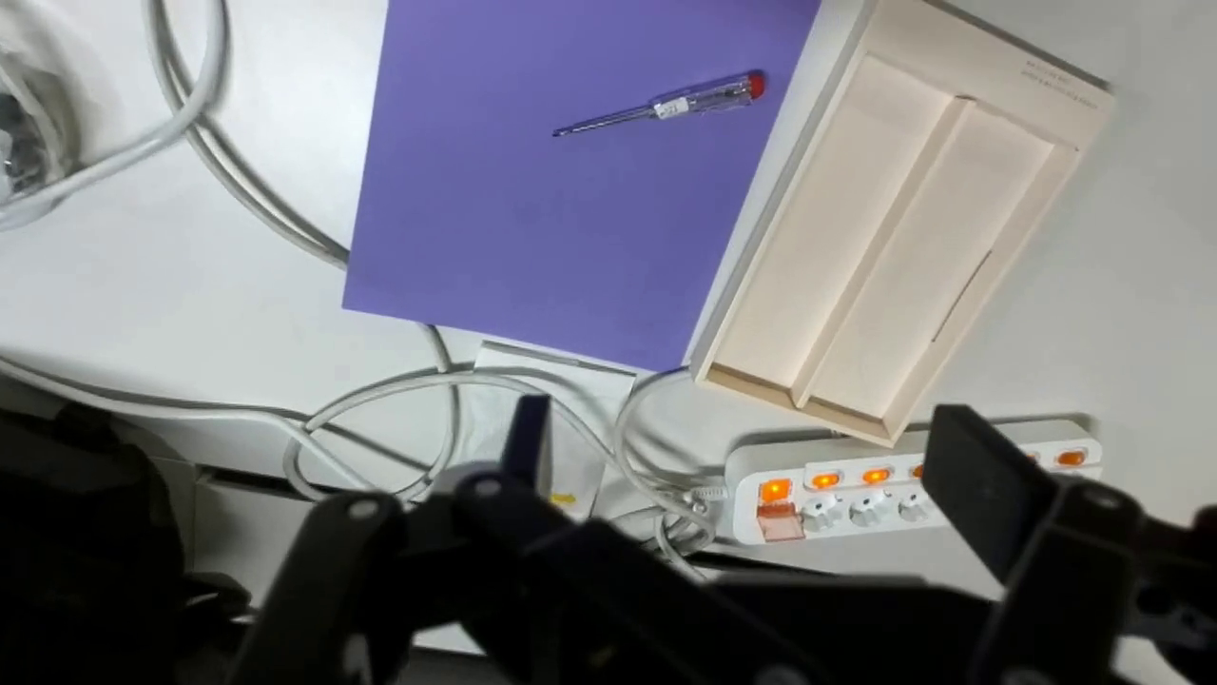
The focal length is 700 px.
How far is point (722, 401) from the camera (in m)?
0.577
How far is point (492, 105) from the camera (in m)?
0.456
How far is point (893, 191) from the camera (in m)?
0.499
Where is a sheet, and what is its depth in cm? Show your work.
Location: (532, 229)
Edge pixels: (370, 130), (748, 187)
Apparent span = sqrt((748 - 370)^2 + (187 - 130)^2) = 382 px
Actual span ≈ 25.9 cm
Distance = focal length * actual span / apparent span = 700 * 25.9 / 382 = 47.5 cm
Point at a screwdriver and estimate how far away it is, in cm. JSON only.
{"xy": [675, 107], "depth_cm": 45.4}
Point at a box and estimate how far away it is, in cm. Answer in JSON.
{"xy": [989, 70], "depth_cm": 44.8}
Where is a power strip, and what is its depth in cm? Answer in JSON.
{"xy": [893, 479], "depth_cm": 58.8}
